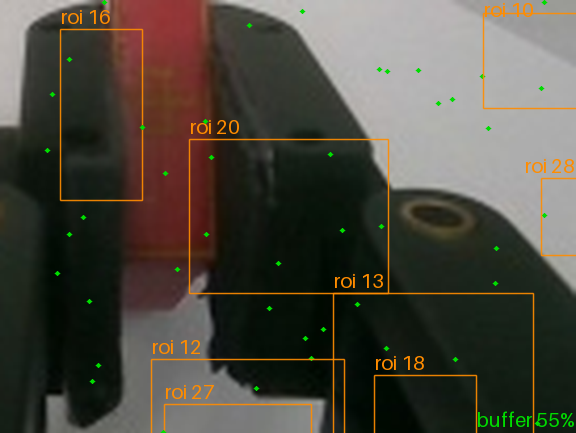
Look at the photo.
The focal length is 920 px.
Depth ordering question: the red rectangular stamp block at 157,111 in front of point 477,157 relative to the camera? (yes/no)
Yes.
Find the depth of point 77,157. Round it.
8 cm.
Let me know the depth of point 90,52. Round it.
10 cm.
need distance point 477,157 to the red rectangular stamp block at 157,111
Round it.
6 cm.
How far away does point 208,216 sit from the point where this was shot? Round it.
10 cm.
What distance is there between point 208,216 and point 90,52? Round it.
2 cm.
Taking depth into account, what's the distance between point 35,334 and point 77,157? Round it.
2 cm.
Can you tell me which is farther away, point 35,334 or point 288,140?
Point 288,140.
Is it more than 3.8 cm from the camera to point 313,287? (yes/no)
Yes.
